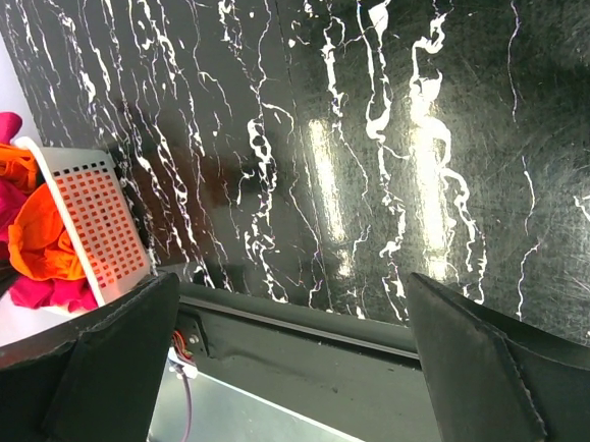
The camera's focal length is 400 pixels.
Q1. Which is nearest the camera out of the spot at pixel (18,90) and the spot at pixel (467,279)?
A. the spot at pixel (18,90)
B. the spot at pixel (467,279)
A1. B. the spot at pixel (467,279)

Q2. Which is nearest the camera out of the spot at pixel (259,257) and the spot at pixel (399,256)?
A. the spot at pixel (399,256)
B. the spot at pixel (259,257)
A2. A. the spot at pixel (399,256)

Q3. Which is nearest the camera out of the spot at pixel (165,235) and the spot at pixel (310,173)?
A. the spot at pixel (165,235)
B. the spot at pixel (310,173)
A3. B. the spot at pixel (310,173)

